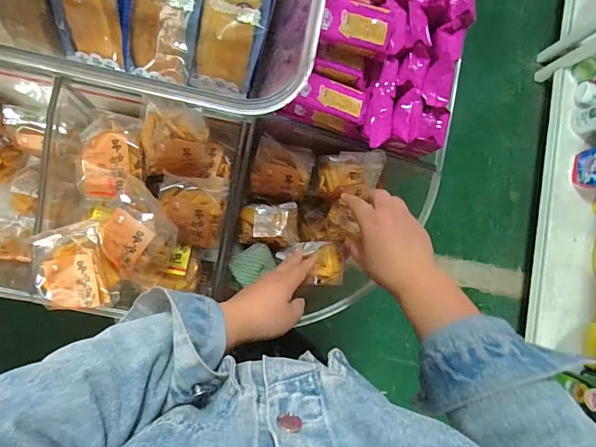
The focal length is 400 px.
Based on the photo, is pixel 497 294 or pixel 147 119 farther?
pixel 497 294

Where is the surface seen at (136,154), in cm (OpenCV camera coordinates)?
(-20.8, -8.9, 49.8)

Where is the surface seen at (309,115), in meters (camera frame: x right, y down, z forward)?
(0.014, -0.140, 0.515)

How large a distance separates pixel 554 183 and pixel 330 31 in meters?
1.279

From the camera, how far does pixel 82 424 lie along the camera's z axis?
26.4cm

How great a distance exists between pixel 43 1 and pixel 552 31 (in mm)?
1750

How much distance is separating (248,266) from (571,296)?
132.6 cm

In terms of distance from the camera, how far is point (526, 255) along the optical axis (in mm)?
1546

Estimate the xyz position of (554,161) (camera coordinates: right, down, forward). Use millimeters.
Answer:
(895, -219, 1468)

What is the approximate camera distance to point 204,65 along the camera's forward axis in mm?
469

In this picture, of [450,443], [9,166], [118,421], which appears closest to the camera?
[450,443]

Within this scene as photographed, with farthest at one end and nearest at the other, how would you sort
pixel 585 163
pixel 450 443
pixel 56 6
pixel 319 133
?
pixel 585 163, pixel 319 133, pixel 56 6, pixel 450 443

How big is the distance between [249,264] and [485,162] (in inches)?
53.57

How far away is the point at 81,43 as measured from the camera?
45.3cm

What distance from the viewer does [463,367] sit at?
371 mm

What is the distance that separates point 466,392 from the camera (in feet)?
1.197

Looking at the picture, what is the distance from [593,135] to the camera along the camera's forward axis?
4.959ft

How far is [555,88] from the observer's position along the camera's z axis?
4.898 feet

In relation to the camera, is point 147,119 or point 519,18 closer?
point 147,119

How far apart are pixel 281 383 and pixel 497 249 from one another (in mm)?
1555

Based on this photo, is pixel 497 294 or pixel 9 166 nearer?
pixel 9 166

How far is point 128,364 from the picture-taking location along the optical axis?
0.302 m

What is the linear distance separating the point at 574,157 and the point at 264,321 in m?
1.469
